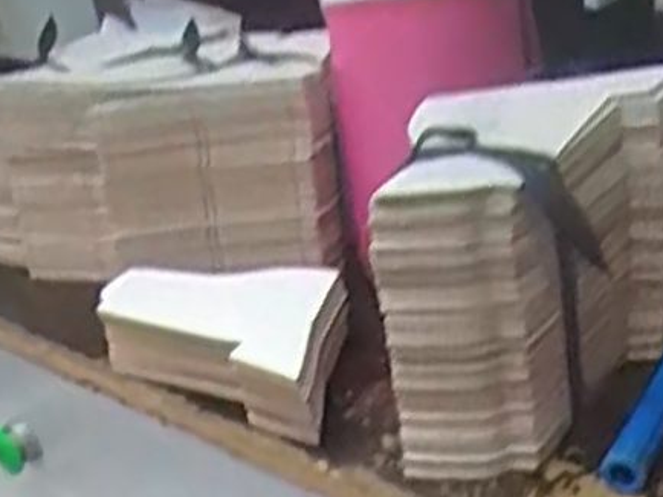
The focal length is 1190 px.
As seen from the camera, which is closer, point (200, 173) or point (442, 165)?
point (442, 165)

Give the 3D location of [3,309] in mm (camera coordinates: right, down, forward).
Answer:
(-260, 48, 939)

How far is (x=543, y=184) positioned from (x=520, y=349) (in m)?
0.075

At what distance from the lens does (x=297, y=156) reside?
30.13 inches

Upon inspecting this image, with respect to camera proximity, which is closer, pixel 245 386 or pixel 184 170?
pixel 245 386

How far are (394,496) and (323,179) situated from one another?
0.272m

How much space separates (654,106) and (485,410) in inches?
6.95

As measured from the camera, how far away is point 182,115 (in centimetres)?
77.6

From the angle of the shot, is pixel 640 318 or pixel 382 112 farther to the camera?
pixel 382 112

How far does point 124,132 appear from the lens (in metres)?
0.791

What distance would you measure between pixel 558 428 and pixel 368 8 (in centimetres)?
30.6

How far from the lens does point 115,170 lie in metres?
0.798

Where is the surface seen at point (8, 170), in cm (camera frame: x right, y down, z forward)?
(-24.5, -5.9, 90.4)

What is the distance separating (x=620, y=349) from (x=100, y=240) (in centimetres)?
40.5

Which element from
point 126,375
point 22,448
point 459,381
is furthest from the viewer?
point 22,448

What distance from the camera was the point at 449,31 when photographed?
2.552ft

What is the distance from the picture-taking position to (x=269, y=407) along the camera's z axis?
624 mm

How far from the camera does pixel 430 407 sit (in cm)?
55.3

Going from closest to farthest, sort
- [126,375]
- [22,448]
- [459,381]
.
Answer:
[459,381]
[126,375]
[22,448]

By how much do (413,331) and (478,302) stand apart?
3.4cm

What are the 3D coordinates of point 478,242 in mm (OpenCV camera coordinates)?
(65, -3, 524)

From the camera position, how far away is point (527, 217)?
0.522 m

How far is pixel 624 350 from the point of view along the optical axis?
644mm
